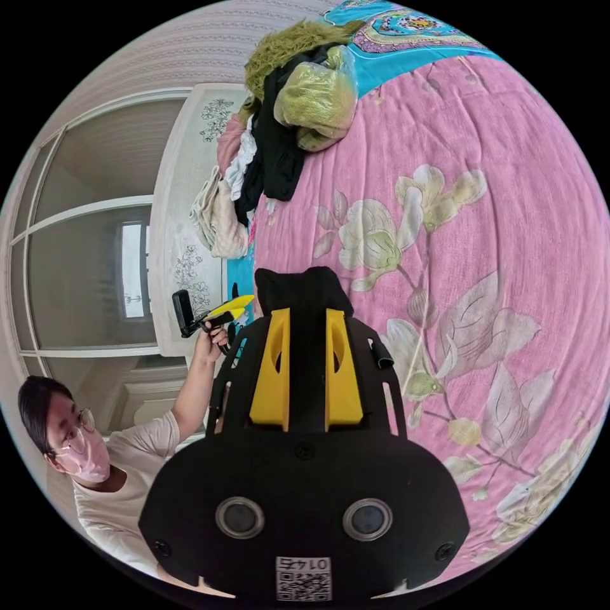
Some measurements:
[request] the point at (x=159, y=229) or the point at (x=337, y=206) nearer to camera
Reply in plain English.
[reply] Depth-wise, of the point at (x=159, y=229) and the point at (x=337, y=206), the nearer is the point at (x=337, y=206).
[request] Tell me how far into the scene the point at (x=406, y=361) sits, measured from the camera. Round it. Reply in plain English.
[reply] In this image, the depth of the point at (x=406, y=361) is roughly 6 in.
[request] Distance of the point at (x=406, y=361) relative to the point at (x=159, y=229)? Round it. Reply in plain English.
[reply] Straight-line distance, the point at (x=159, y=229) to the point at (x=406, y=361): 43 in.
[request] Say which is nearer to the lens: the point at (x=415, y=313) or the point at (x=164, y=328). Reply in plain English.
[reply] Weighing the point at (x=415, y=313) against the point at (x=164, y=328) for camera distance, the nearer is the point at (x=415, y=313).
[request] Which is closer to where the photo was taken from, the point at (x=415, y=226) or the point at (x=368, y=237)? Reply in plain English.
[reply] Out of the point at (x=415, y=226) and the point at (x=368, y=237), closest to the camera is the point at (x=415, y=226).
